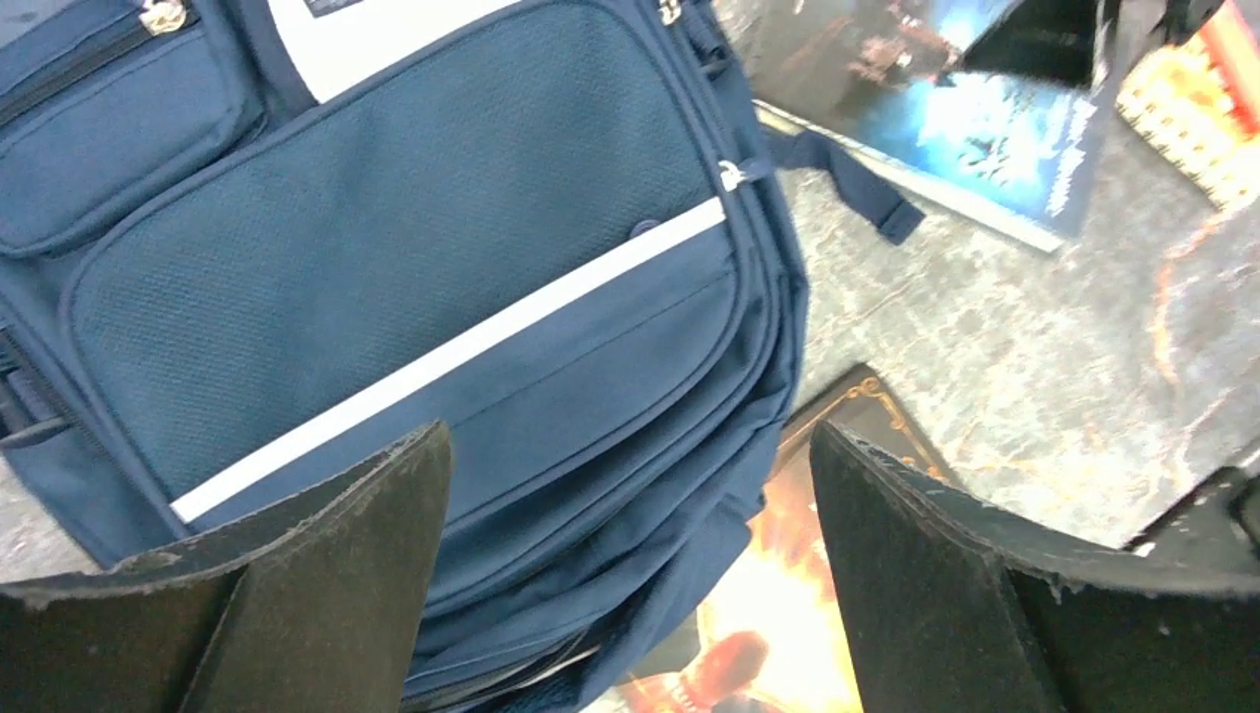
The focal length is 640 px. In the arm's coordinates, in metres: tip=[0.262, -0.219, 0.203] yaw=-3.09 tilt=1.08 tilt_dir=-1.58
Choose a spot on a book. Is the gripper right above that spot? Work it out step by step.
Book: at (982, 140)
Going straight down, the gripper lands at: (604, 457)
Gap right in the picture: about 0.223 m
Gap up in the picture: about 0.184 m
Picture right, in the arm's axes = (cos(yaw), sin(yaw)) = (cos(-3.09), sin(-3.09)) = (-0.999, -0.052)
Picture up, in the arm's axes = (-sin(yaw), cos(yaw)) = (0.052, -0.999)
Move = gap right * picture right + gap up * picture up = 0.223 * (-0.999, -0.052) + 0.184 * (0.052, -0.999) = (-0.213, -0.195) m
Target = tip + move = (0.262, -0.219) + (-0.213, -0.195) = (0.049, -0.414) m
Distance to move = sqrt((-0.213)^2 + (-0.195)^2) = 0.289 m
Lined up (within 0.02 m)? 0.289 >= 0.02, so no
